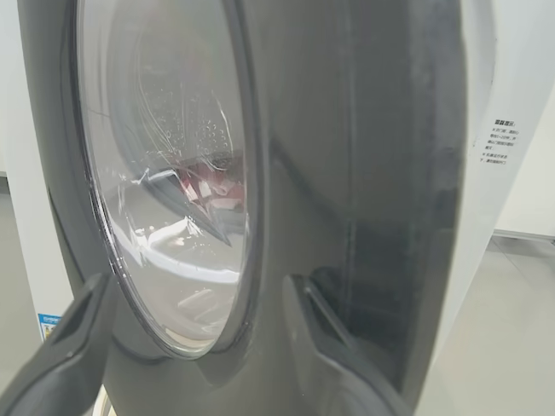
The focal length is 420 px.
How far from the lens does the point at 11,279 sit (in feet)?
2.682

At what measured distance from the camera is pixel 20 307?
0.743 meters

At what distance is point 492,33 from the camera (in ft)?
1.386

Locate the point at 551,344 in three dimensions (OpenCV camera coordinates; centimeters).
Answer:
(54.8, 27.9, 90.9)

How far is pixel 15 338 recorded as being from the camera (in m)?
0.668

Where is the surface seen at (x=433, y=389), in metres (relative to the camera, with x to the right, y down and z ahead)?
(0.264, 0.311, 0.739)

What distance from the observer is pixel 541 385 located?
31.33 inches

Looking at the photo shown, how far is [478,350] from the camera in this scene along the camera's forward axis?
0.859 m

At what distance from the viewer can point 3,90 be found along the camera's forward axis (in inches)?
16.77

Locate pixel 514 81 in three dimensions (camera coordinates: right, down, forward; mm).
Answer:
(226, -121, 454)

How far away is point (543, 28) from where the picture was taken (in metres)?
0.434

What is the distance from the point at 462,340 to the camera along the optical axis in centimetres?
88.1

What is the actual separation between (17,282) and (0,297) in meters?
0.056

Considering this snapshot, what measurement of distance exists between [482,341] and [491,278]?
28.3 cm

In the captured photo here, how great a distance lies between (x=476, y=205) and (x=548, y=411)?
48.0 centimetres
